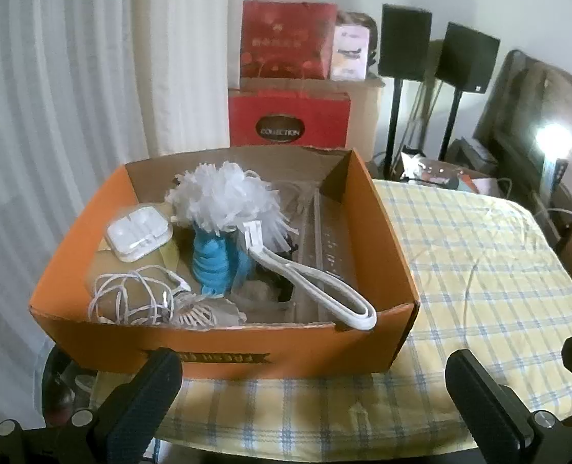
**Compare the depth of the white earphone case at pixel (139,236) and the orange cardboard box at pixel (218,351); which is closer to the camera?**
The orange cardboard box is closest.

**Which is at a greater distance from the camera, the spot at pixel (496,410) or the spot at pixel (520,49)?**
The spot at pixel (520,49) is further.

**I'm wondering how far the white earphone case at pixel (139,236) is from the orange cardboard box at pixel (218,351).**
Roughly 145 mm.

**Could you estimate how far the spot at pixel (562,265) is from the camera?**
Estimated at 351 mm.

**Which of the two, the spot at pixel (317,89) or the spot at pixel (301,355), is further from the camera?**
The spot at pixel (317,89) is further.

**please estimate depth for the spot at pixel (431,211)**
Close to 441 mm.

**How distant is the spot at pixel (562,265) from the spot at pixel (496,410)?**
About 468 mm apart.

